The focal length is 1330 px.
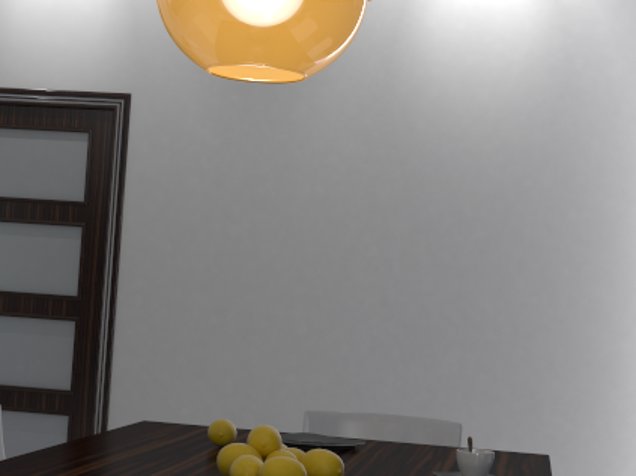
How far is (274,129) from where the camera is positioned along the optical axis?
6200 mm

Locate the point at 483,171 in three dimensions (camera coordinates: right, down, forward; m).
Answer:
(0.75, -0.30, 6.04)

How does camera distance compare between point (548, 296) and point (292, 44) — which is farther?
point (548, 296)

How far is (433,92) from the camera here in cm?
609

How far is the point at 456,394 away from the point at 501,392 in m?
0.20

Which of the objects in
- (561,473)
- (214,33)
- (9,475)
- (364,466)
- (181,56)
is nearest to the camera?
(214,33)

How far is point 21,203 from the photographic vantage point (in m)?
6.39

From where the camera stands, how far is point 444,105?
6.08 meters

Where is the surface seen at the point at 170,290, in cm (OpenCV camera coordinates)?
(-69, 25, 623)

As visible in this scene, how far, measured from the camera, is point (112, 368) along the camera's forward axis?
6259mm

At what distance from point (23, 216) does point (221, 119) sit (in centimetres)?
107

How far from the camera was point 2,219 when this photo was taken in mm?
6402

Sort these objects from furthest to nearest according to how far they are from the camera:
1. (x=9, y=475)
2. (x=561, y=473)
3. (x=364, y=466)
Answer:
(x=561, y=473)
(x=364, y=466)
(x=9, y=475)

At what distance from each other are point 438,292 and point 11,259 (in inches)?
80.9

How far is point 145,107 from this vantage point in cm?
631

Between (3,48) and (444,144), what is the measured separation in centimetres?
216

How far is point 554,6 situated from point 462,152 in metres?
0.77

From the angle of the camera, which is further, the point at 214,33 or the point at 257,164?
the point at 257,164

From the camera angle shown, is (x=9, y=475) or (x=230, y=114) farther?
(x=230, y=114)

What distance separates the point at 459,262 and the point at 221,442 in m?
3.01

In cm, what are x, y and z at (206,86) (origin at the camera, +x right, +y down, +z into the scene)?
(-52, -71, 626)

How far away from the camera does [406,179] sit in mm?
6090

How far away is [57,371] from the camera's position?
20.8ft
